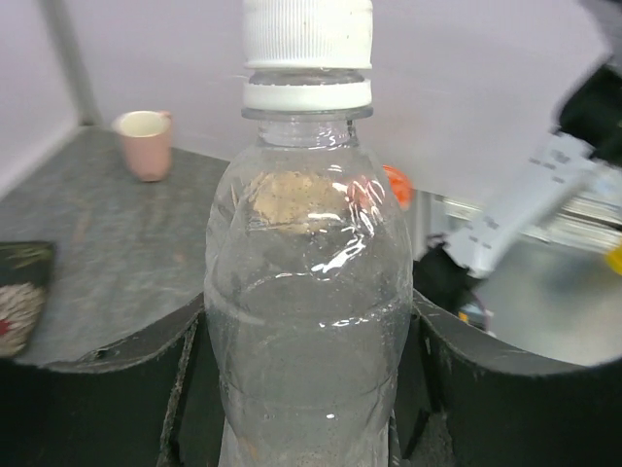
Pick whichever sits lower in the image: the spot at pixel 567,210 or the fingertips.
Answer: the fingertips
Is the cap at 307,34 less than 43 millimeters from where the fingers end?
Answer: no
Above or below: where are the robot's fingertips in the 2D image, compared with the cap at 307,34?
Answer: below
